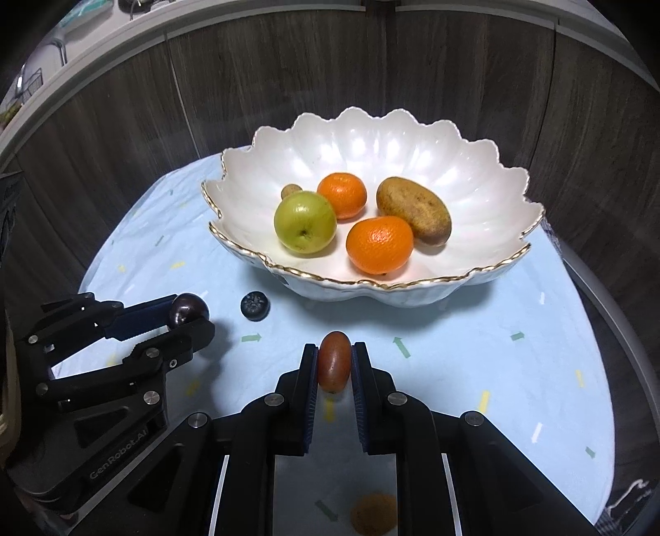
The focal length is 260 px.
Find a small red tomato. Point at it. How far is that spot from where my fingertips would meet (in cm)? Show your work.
Where the fingertips would meet: pixel (335, 353), depth ≈ 12.9 cm
Small red tomato: pixel (335, 345), depth ≈ 11.4 cm
Forward = object depth - fingertip depth = 11.4 - 12.9 = -1.5 cm
Right of the fingertips ≈ 0.0 cm
Down from the fingertips ≈ -0.8 cm
Straight-line distance = √(forward² + right² + down²) = √((-1.5)² + 0.0² + (-0.8)²) = 1.7 cm
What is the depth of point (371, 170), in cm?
28.0
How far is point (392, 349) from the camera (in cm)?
15.7
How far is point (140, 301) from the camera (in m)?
0.19
